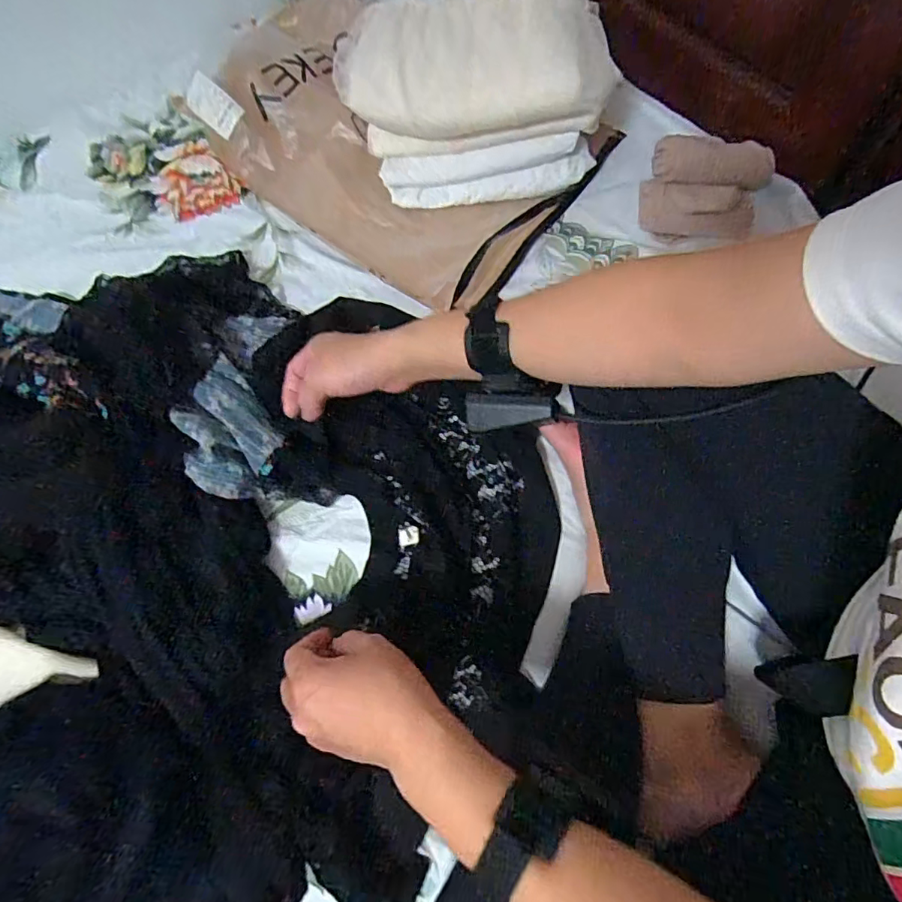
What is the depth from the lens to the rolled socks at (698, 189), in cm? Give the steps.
Edges: (641, 183), (769, 183)
Real size parallel to the image plane ≈ 13.7 cm
Apparent size = 769 - 641 = 128 px
Focal length ≈ 520 px
Distance from the camera = focal length * real size / apparent size = 520 * 13.7 / 128 = 55.7 cm
